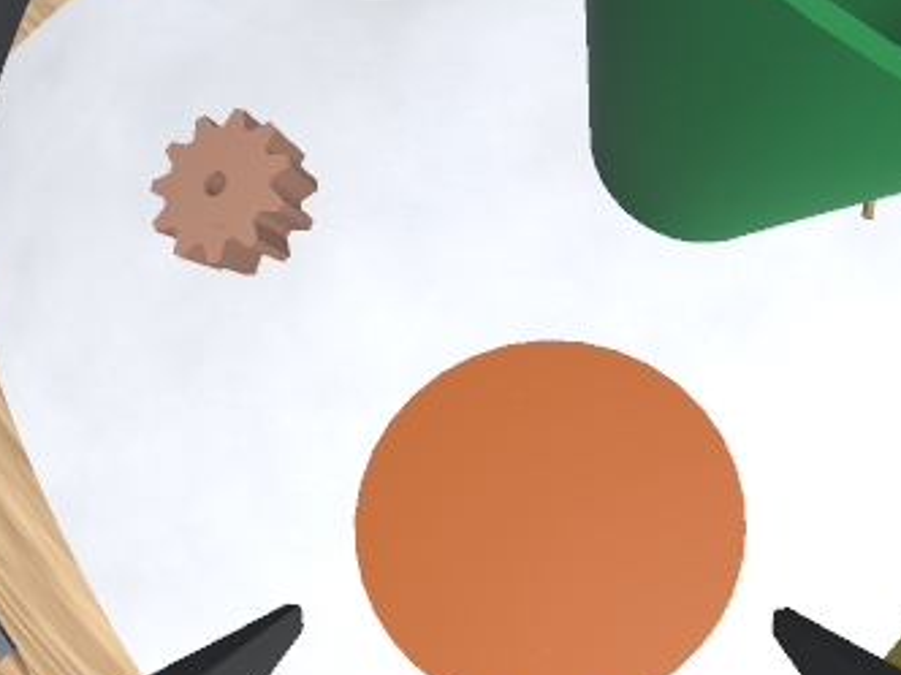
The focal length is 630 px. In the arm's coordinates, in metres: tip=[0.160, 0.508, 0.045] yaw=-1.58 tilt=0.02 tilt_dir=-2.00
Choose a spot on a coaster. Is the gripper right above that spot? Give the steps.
Coaster: at (549, 527)
Where the gripper would land: (536, 591)
Offset right in the picture ≈ 0.003 m
Offset up in the picture ≈ 0.016 m
Picture right, in the arm's axes = (cos(yaw), sin(yaw)) = (cos(-1.58), sin(-1.58)) = (-0.009, -1.000)
Picture up, in the arm's axes = (-sin(yaw), cos(yaw)) = (1.000, -0.009)
Move = offset right × picture right + offset up × picture up = 0.003 × (-0.009, -1.000) + 0.016 × (1.000, -0.009) = (0.016, -0.003) m
Goal = tip + move = (0.160, 0.508) + (0.016, -0.003) = (0.176, 0.505) m
Distance to move = √(0.016² + (-0.003)²) = 0.016 m
Lined up (within 0.02 m)? 0.016 < 0.02, so yes
